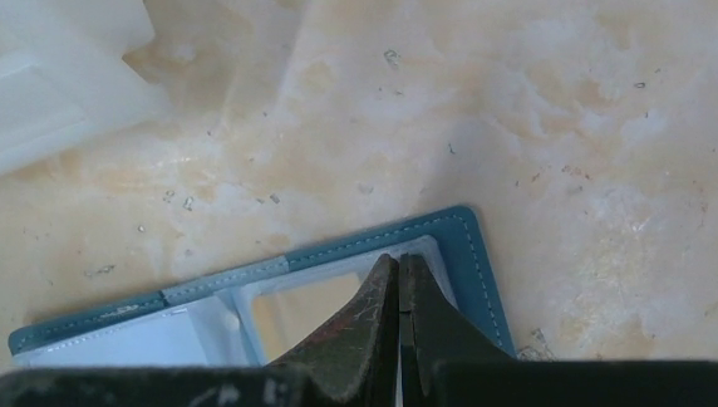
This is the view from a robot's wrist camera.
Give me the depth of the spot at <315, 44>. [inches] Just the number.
6.2
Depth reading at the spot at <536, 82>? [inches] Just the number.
5.7
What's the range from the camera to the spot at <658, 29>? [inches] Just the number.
5.3
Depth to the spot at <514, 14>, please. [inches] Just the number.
5.6
